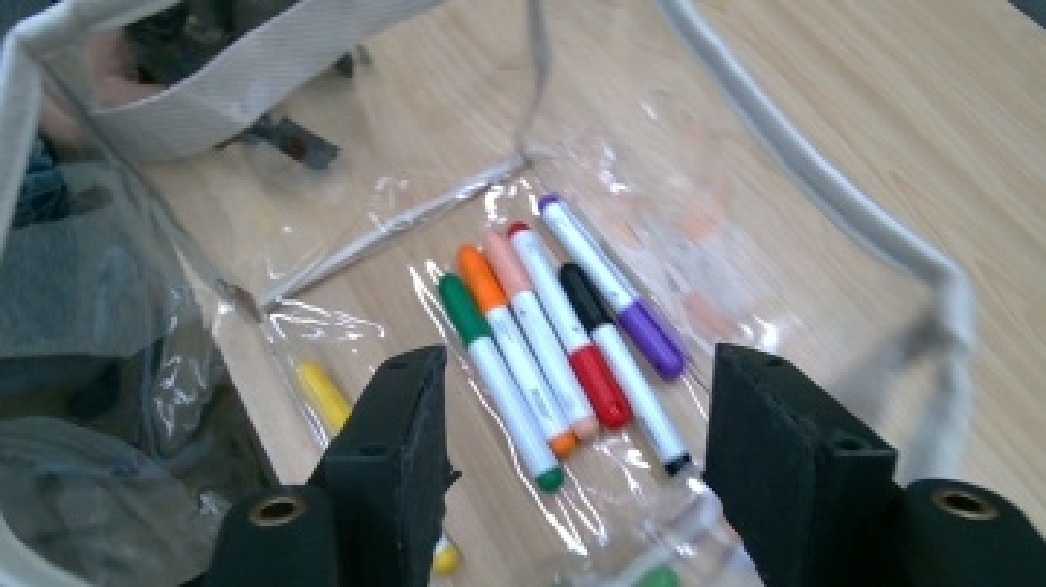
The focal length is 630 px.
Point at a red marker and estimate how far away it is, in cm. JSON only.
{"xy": [588, 361], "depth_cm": 33.8}
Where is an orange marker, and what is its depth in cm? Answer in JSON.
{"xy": [472, 265], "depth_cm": 36.2}
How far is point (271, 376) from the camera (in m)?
0.353
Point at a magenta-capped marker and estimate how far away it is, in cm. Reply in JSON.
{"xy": [652, 335], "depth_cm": 34.3}
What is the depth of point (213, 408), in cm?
36.1
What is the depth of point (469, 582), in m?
0.310
